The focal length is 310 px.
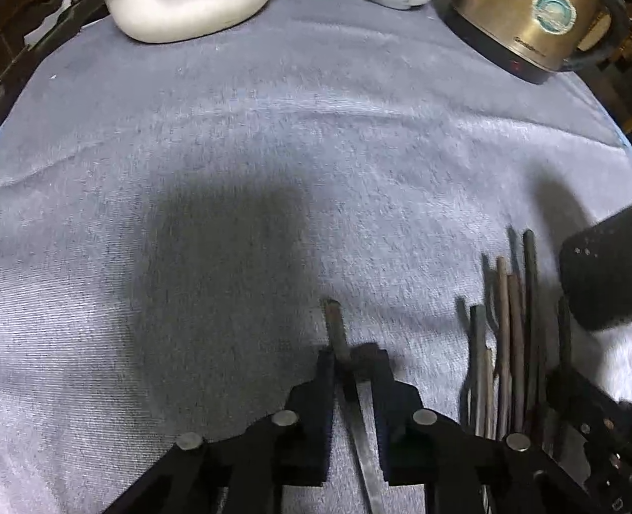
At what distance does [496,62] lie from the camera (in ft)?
0.839

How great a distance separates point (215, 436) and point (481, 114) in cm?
29.5

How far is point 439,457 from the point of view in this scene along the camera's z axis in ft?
0.180

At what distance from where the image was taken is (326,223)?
0.516 feet

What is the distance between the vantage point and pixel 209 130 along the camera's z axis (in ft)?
0.560

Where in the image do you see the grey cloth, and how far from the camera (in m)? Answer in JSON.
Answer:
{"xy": [270, 148], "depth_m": 0.171}

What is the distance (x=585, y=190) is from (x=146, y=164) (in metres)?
0.373

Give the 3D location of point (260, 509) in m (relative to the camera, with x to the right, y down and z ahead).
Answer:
(-0.013, 0.048, 0.044)

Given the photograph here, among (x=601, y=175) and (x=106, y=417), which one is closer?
(x=106, y=417)

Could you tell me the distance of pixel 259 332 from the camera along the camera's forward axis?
0.134 metres

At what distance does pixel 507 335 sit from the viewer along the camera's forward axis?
0.141 m

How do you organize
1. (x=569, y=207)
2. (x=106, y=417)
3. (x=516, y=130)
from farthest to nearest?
(x=516, y=130), (x=569, y=207), (x=106, y=417)

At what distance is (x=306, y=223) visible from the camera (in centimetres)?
15.6

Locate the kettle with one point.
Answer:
(525,3)

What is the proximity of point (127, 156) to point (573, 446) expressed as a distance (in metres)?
0.355

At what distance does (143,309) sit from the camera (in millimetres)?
129

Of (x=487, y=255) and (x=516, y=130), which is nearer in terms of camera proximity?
(x=487, y=255)

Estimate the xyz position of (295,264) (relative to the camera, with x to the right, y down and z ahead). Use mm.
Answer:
(-10, 4, 147)

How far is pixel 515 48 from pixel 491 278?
0.918 ft
